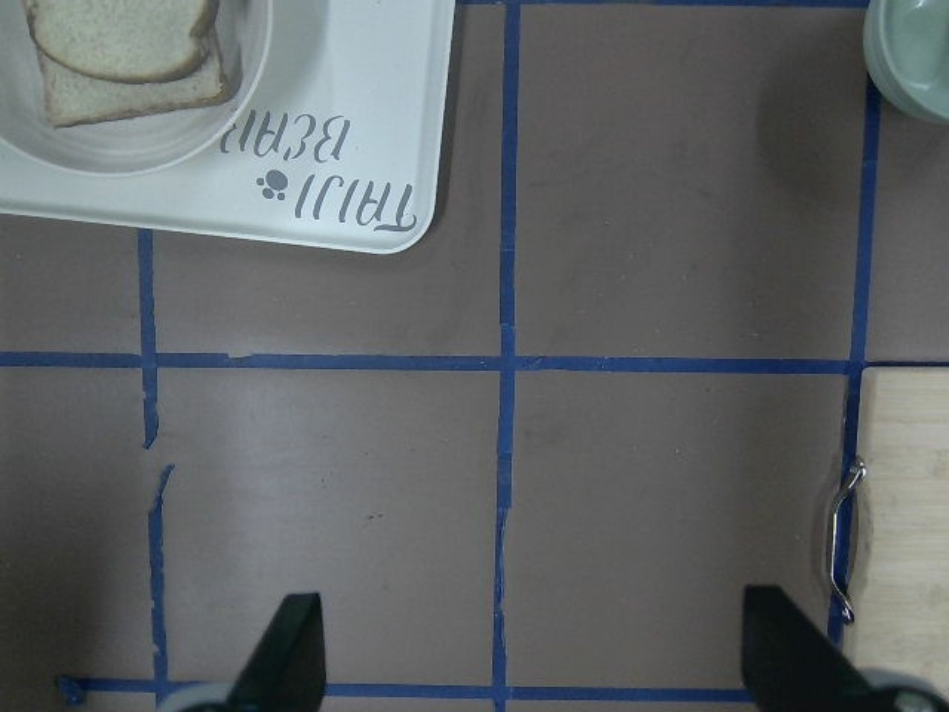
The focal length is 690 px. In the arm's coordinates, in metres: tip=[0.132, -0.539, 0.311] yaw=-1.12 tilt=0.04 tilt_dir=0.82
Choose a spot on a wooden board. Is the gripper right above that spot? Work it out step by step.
Wooden board: pixel (897, 634)
Spot straight below the gripper: (504, 416)
Error right in the image ≈ 0.271 m
Error up in the image ≈ -0.156 m
Image right, in the arm's axes = (cos(yaw), sin(yaw)) = (cos(-1.12), sin(-1.12)) = (0.436, -0.900)
Image up, in the arm's axes = (-sin(yaw), cos(yaw)) = (0.900, 0.436)
Move = error right × image right + error up × image up = 0.271 × (0.436, -0.900) + (-0.156) × (0.900, 0.436) = (-0.022, -0.312) m
Goal = tip + move = (0.132, -0.539) + (-0.022, -0.312) = (0.110, -0.851) m
Distance to move = √((-0.022)² + (-0.312)²) = 0.313 m
Lined up (within 0.02 m)? 0.313 ≥ 0.02, so no
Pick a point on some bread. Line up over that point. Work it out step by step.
Bread: pixel (116, 40)
Spot straight below the gripper: (504, 416)
Error right in the image ≈ -0.237 m
Error up in the image ≈ 0.244 m
Image right, in the arm's axes = (cos(yaw), sin(yaw)) = (cos(-1.12), sin(-1.12)) = (0.436, -0.900)
Image up, in the arm's axes = (-sin(yaw), cos(yaw)) = (0.900, 0.436)
Move = error right × image right + error up × image up = -0.237 × (0.436, -0.900) + 0.244 × (0.900, 0.436) = (0.116, 0.320) m
Goal = tip + move = (0.132, -0.539) + (0.116, 0.320) = (0.248, -0.219) m
Distance to move = √(0.116² + 0.320²) = 0.340 m
Already lined up (within 0.02 m)? 0.340 ≥ 0.02, so no
